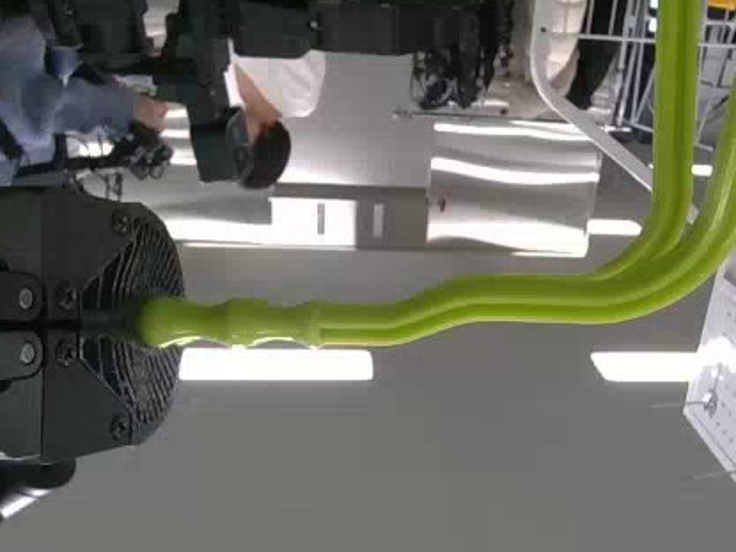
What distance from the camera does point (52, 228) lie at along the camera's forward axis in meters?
0.141

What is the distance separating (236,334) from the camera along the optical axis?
163 mm

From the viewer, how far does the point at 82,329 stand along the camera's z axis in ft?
0.502

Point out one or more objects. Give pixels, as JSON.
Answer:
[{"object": "joined handle bars", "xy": [458, 311]}]

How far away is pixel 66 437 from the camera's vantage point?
0.149m

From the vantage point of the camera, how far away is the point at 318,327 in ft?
0.539

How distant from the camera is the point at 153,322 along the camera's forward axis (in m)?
0.165
